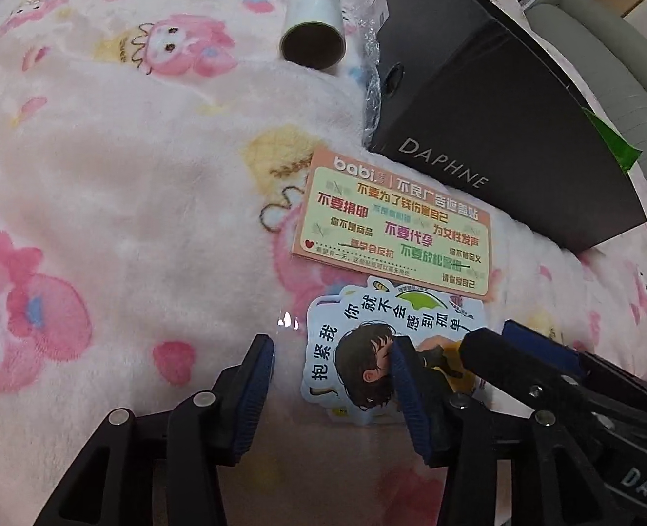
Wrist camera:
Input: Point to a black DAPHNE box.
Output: (491, 110)
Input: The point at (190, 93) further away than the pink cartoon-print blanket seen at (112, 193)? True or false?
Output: true
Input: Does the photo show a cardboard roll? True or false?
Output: true
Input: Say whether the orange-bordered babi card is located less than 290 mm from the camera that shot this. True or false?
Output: true
